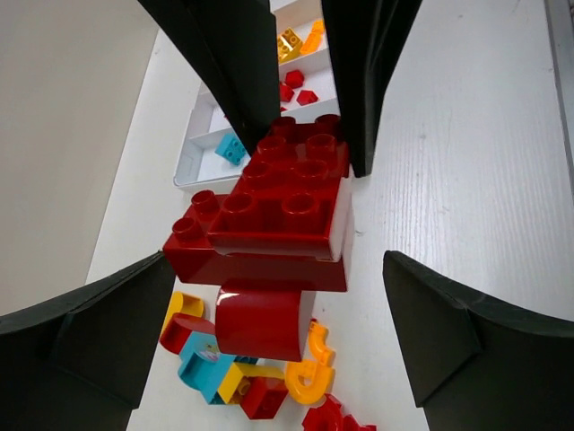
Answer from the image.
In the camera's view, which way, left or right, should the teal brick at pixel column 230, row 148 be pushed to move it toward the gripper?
Right
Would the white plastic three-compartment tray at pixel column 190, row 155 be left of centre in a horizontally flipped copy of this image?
No
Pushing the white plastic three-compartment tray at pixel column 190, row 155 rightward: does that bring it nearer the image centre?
Yes
